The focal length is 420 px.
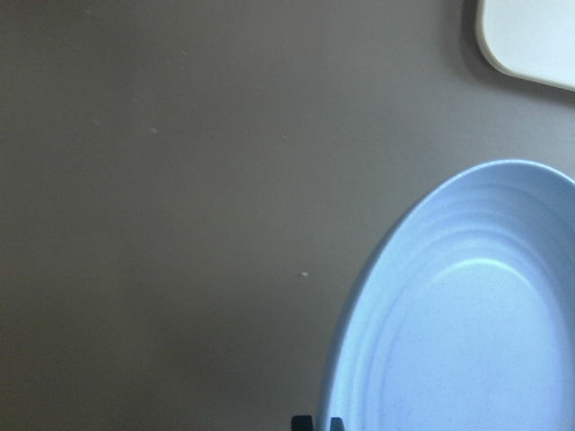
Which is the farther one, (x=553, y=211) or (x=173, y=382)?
(x=173, y=382)

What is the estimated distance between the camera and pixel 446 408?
19.9cm

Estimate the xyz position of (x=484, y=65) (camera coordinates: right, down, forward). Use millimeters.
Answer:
(150, -116, 317)

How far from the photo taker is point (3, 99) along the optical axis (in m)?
0.230

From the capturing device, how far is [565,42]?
0.336 metres

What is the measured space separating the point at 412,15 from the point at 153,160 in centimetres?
21.1

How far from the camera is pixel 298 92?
0.911ft

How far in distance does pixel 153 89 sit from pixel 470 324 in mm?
221

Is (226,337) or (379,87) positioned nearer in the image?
(226,337)

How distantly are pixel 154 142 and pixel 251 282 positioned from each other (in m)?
0.105

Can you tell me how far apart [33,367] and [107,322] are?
45mm

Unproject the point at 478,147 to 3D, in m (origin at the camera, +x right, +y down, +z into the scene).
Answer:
(0.143, -0.053, 0.313)

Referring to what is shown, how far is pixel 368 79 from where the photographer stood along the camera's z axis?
0.956ft

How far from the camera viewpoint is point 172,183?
0.838 ft

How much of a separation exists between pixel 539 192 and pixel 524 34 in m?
0.187

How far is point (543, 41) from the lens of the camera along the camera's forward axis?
0.330 meters

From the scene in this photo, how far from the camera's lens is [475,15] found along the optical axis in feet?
1.038

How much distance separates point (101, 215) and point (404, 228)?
17.3 centimetres

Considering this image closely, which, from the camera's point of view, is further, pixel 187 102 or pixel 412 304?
pixel 187 102

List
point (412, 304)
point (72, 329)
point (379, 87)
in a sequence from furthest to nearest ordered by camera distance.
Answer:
point (379, 87) → point (72, 329) → point (412, 304)

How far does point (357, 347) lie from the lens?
173mm

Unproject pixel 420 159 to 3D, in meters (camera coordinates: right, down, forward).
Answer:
(0.095, -0.042, 0.300)

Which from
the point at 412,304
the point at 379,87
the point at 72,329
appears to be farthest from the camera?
the point at 379,87
